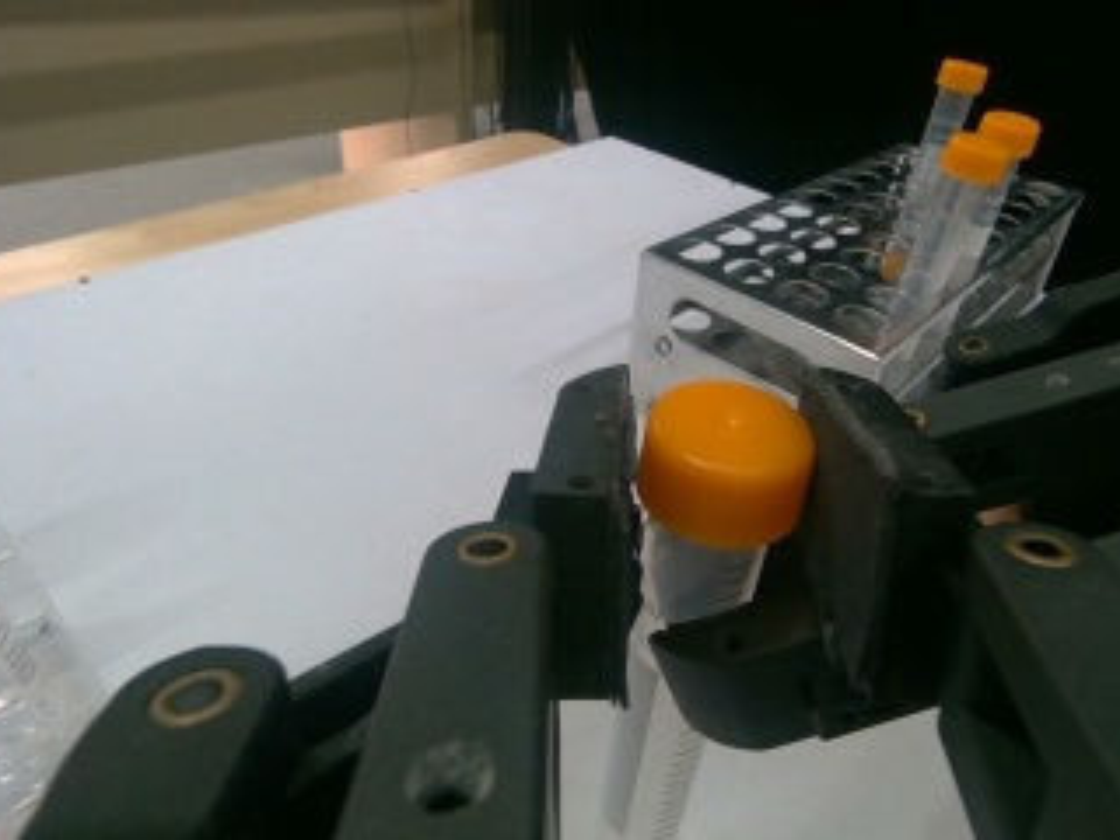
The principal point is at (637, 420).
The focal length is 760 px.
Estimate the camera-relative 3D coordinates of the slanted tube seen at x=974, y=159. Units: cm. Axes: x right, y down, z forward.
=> 11.5, -8.8, 25.6
